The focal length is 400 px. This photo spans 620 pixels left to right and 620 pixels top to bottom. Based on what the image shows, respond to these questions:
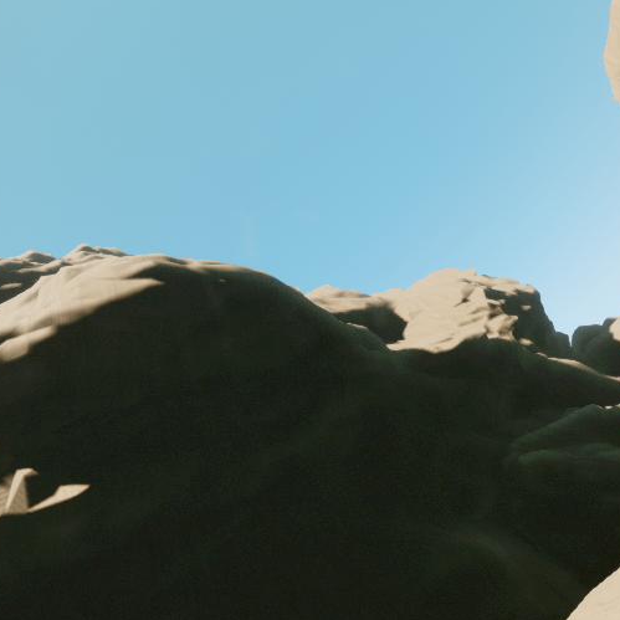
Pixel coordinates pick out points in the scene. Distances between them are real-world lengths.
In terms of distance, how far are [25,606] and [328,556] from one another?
13.4 m

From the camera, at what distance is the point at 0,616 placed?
1486 cm

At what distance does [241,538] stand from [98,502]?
6865 mm

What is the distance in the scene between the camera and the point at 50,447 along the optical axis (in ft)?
59.5

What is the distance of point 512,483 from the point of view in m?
28.9

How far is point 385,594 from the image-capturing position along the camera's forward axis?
61.4 feet

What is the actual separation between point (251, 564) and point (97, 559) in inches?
268

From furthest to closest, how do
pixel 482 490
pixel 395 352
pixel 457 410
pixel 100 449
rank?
pixel 395 352
pixel 457 410
pixel 482 490
pixel 100 449

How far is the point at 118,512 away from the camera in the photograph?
17.2 m

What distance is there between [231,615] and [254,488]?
253 inches

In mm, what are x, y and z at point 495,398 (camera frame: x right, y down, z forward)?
(17740, 8613, 39994)

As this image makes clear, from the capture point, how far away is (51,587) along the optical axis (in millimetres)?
15276

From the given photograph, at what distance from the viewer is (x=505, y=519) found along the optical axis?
90.4ft

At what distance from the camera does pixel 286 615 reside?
16.8m

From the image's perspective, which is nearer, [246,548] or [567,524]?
[246,548]

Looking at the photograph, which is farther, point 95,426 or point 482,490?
point 482,490

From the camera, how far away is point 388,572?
783 inches

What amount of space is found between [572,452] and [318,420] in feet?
55.1

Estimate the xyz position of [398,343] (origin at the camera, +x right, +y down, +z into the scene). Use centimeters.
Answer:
(1246, 492, 5853)

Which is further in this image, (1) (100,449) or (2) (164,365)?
(2) (164,365)

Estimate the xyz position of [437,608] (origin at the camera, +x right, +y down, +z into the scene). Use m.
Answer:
(5.61, 13.30, 18.01)

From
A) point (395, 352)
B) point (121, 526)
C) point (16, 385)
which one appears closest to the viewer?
point (121, 526)

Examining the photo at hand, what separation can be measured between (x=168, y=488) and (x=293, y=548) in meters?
6.98
